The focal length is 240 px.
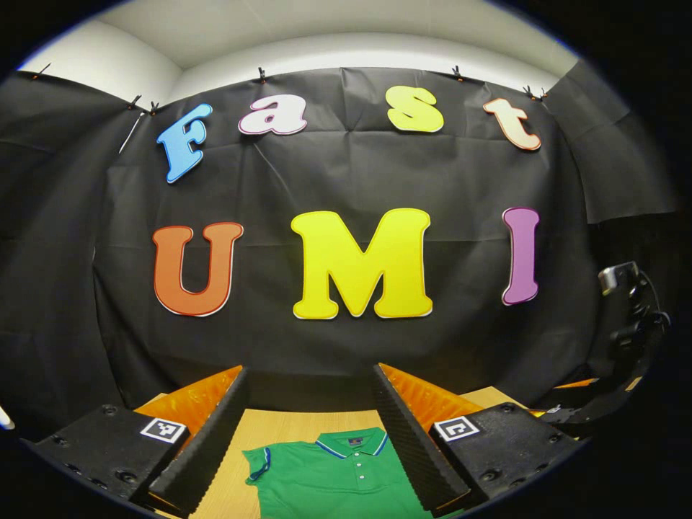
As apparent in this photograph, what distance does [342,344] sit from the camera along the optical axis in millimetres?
523

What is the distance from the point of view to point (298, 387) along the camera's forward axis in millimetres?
507

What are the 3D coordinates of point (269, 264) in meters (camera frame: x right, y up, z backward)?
(-0.183, -0.013, -0.531)

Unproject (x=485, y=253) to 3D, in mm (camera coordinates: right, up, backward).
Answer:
(385, 20, -553)

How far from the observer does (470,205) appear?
1.893ft

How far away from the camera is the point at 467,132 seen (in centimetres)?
60.9

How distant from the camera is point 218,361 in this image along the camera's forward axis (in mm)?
487

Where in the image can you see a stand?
(628, 310)

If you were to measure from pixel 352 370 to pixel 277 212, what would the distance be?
0.491 meters

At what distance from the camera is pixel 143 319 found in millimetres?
462

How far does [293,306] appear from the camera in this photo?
1.716 ft

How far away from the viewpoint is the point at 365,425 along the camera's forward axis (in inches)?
16.73

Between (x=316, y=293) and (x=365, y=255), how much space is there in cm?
15.4

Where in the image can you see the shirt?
[332, 479]

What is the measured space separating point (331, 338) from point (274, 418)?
0.302 meters

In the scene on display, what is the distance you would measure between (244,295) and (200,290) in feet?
0.439

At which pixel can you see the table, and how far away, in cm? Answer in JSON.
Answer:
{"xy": [293, 425], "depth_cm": 42.2}
